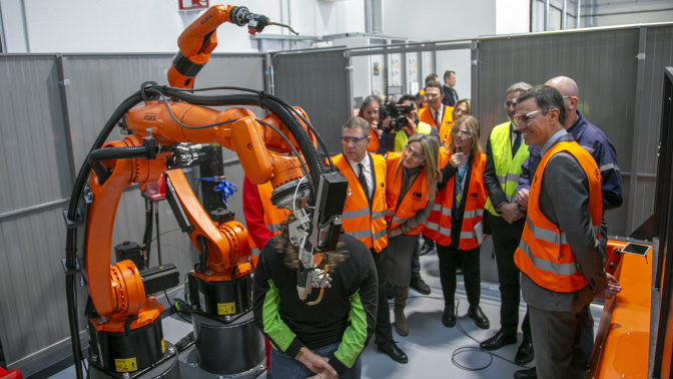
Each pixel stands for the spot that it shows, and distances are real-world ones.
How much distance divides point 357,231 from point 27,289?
245 cm

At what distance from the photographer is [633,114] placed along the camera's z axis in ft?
13.4

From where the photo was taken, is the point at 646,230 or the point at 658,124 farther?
the point at 658,124

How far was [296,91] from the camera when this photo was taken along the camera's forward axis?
577cm

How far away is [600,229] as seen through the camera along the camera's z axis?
9.45ft

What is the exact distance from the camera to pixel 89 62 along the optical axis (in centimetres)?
408

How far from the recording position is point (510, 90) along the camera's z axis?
3.79 m

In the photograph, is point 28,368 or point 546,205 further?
point 28,368

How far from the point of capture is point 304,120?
1.72 m

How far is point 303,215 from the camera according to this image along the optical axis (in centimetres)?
151

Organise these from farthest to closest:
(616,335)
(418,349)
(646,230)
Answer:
(418,349) > (646,230) > (616,335)

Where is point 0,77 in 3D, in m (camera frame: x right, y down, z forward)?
(-2.28, -0.76, 3.56)

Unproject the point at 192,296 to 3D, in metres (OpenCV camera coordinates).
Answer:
(-1.02, 0.76, 3.72)

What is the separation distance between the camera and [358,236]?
138 inches

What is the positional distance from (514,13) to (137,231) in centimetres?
798

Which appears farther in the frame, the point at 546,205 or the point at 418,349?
the point at 418,349

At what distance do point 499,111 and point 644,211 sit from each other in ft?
4.62

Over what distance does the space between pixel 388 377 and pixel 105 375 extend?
1.78m

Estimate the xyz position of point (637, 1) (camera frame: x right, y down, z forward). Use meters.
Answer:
(6.01, -3.75, 10.48)

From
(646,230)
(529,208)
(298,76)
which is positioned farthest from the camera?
(298,76)

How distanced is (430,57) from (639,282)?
8.41m

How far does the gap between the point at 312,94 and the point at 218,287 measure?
2.77 meters

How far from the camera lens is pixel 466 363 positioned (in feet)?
12.1
